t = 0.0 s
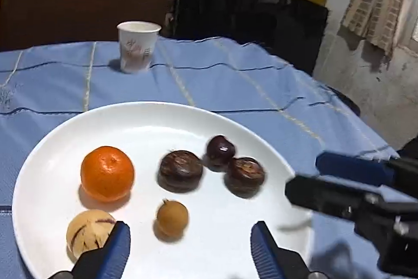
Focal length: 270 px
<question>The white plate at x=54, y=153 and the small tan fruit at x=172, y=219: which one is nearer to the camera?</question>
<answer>the small tan fruit</answer>
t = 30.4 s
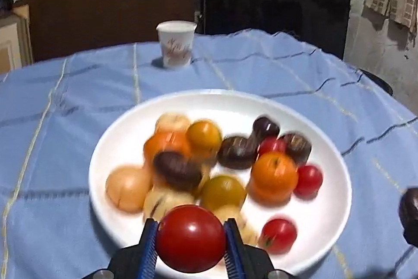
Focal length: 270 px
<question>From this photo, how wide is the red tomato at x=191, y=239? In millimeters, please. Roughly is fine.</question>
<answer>29 mm</answer>
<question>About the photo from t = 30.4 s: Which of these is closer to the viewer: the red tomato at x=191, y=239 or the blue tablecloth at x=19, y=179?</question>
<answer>the red tomato</answer>
